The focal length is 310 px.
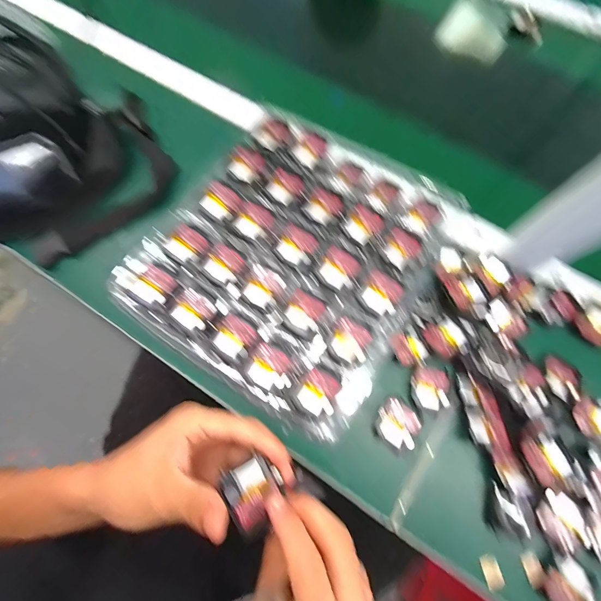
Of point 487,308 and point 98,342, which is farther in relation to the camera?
point 98,342

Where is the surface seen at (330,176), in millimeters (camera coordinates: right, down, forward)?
(35, -143, 356)

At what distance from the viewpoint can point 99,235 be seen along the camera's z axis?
0.379 m

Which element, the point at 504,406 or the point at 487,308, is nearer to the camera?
the point at 504,406

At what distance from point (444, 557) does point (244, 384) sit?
0.825ft

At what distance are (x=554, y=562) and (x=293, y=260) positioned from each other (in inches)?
14.39

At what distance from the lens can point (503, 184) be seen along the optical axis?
25.75 inches

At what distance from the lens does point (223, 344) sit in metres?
0.293

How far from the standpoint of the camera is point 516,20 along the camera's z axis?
48.7 cm

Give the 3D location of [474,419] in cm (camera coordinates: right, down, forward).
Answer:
(17.3, 11.9, 30.7)

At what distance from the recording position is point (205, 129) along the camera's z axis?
0.398 metres

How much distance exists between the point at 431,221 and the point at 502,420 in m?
0.217

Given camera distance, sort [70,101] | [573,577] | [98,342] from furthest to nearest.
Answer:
1. [98,342]
2. [70,101]
3. [573,577]

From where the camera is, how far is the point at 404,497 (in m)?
0.297

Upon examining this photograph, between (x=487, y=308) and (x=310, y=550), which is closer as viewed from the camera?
(x=310, y=550)

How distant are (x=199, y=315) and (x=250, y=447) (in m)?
0.139

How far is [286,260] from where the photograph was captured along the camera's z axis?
1.051 feet

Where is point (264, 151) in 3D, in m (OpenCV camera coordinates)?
(-0.041, -0.172, 0.356)

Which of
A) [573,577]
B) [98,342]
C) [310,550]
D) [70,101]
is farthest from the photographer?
[98,342]

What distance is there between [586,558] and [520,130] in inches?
26.65

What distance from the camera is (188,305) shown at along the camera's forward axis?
30.3cm

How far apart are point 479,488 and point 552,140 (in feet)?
2.062

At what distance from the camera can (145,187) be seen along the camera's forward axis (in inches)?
15.52
